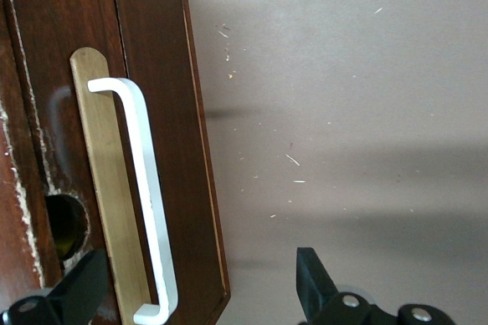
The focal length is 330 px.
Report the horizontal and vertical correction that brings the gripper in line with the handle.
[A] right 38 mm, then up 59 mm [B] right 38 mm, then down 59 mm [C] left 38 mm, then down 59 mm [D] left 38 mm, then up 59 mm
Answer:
C
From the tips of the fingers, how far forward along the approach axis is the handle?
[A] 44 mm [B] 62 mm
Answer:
A
